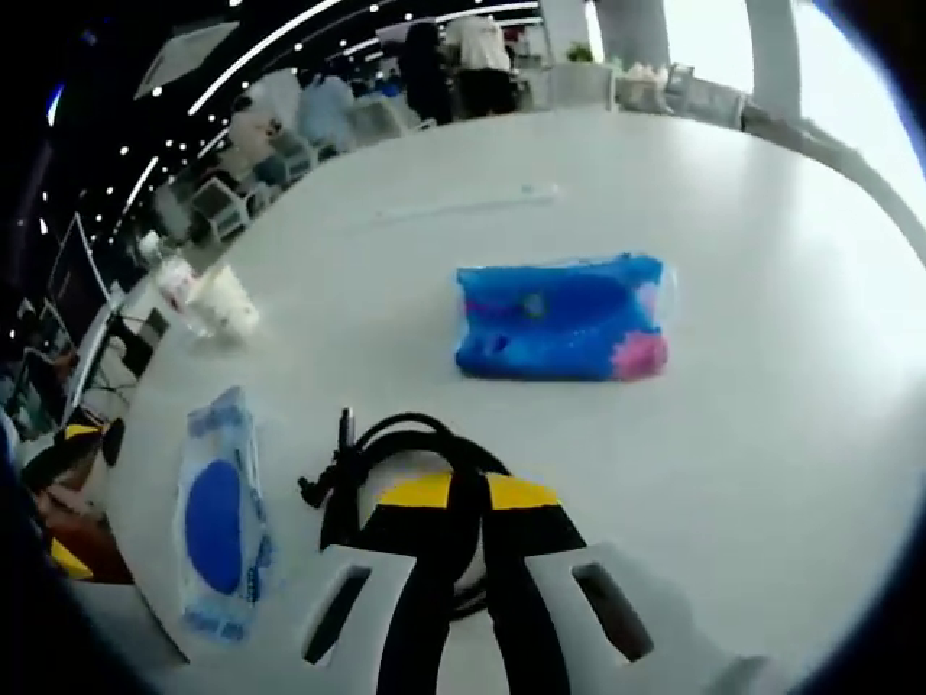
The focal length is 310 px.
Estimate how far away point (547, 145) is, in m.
0.442
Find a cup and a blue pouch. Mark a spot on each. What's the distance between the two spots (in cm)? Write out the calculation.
Cup: pixel (229, 304), depth ≈ 25.6 cm
Blue pouch: pixel (562, 319), depth ≈ 18.4 cm
Offset in the image plane ≈ 31.8 cm
Depth offset = 25.6 - 18.4 = 7.2 cm
Straight-line distance = sqrt(offset in the image plane^2 + depth offset^2) = sqrt(31.8^2 + 7.2^2) = 32.6 cm
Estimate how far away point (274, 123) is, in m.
1.970
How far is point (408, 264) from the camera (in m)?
0.283
